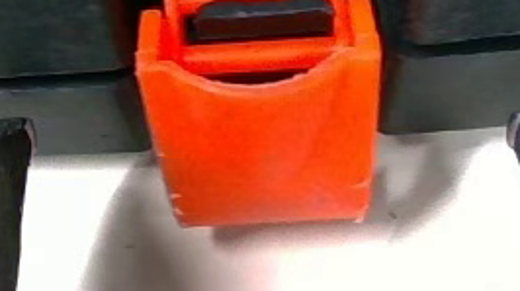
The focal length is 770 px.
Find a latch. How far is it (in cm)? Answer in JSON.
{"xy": [259, 106], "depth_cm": 8.6}
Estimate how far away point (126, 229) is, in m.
0.122
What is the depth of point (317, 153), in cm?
9.8
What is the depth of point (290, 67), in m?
0.092
